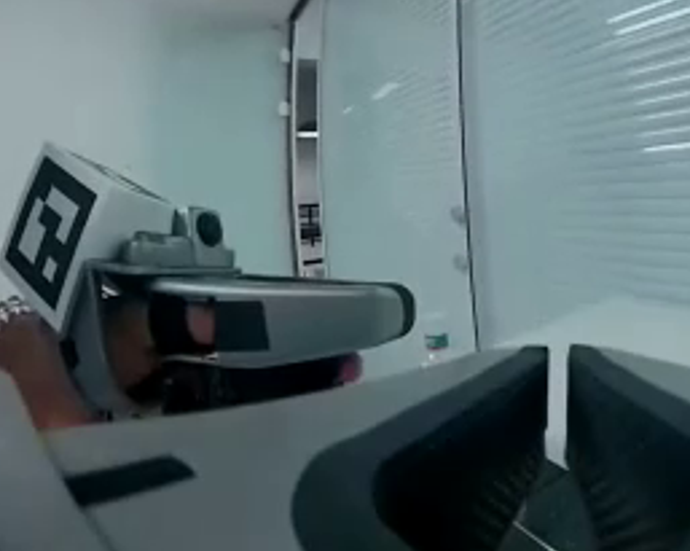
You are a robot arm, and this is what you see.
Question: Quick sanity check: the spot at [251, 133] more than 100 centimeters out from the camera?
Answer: Yes

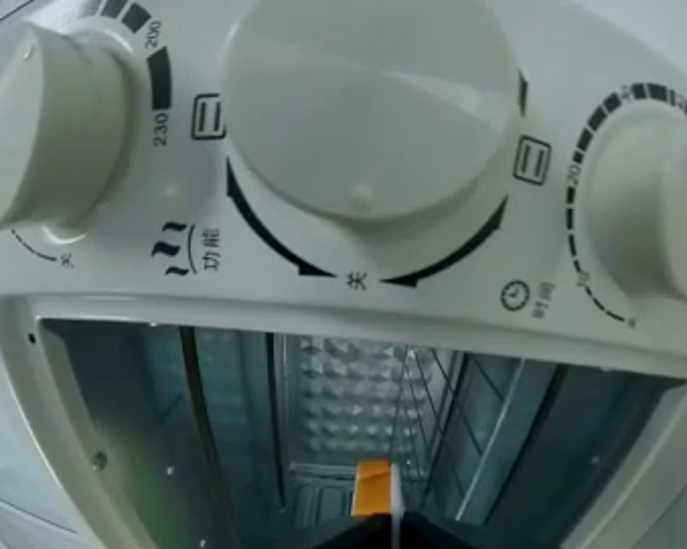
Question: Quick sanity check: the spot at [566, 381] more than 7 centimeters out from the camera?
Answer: Yes

